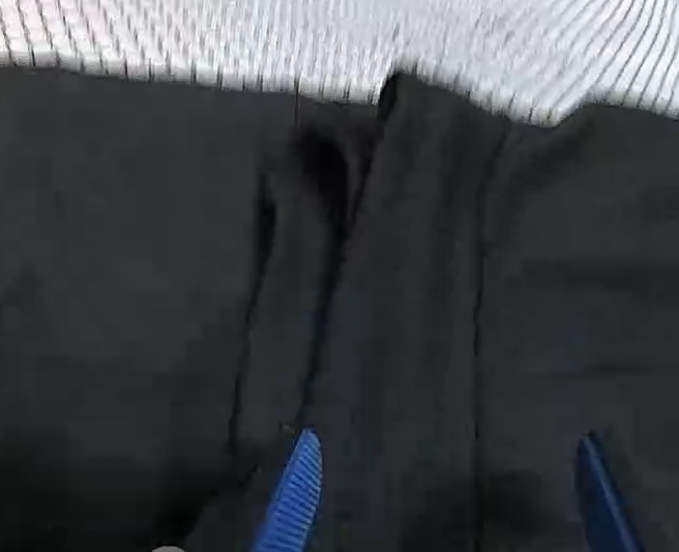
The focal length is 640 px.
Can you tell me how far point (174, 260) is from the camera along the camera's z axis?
170mm

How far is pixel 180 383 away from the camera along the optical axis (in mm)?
150

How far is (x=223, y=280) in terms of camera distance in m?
0.17

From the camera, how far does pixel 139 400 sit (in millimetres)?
145

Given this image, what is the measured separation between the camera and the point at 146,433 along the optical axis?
141mm

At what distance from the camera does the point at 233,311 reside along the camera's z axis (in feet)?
0.54
